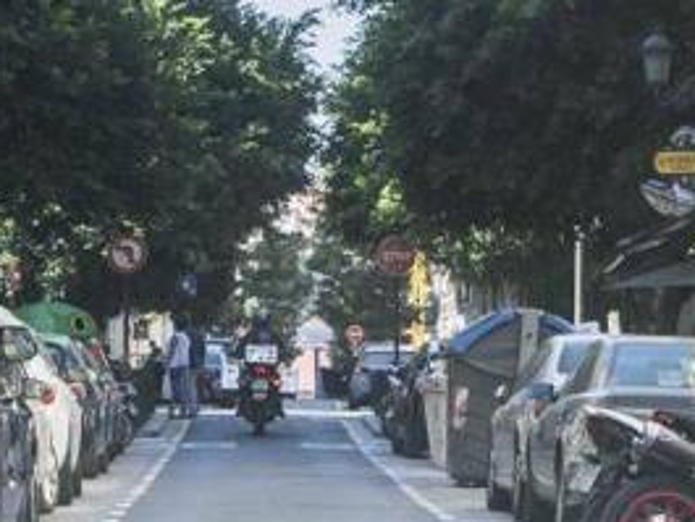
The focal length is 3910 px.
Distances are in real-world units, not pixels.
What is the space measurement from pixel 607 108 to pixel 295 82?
15.2 meters

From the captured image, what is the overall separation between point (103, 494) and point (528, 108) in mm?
21004

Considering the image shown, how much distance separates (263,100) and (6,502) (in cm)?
5014

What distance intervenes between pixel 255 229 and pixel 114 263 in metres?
9.27

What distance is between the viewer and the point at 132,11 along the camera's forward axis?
5685 centimetres

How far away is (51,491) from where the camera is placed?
33240mm

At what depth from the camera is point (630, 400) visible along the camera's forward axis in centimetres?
2557

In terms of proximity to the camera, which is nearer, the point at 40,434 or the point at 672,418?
the point at 672,418

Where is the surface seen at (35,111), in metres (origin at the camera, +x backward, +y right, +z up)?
(-55.85, -4.45, 2.13)

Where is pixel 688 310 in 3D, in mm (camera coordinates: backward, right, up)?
(-59911, 5220, -763)

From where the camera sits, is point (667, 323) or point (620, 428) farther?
point (667, 323)

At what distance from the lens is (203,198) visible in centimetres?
6504

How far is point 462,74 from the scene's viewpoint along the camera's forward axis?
187 feet

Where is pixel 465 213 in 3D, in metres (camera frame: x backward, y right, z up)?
(-59.19, 1.78, 0.71)

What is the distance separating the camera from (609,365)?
26695 millimetres

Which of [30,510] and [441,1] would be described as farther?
[441,1]

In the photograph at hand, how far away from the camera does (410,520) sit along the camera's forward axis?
3163 centimetres

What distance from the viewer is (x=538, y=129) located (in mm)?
57537

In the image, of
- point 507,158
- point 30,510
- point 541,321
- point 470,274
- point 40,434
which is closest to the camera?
point 30,510

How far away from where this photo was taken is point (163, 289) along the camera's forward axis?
69.4m

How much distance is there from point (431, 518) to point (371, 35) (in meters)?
27.3

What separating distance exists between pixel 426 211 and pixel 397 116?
69.9 inches

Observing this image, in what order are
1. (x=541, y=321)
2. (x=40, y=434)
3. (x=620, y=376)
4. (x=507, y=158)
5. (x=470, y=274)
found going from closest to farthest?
(x=620, y=376) < (x=40, y=434) < (x=541, y=321) < (x=507, y=158) < (x=470, y=274)
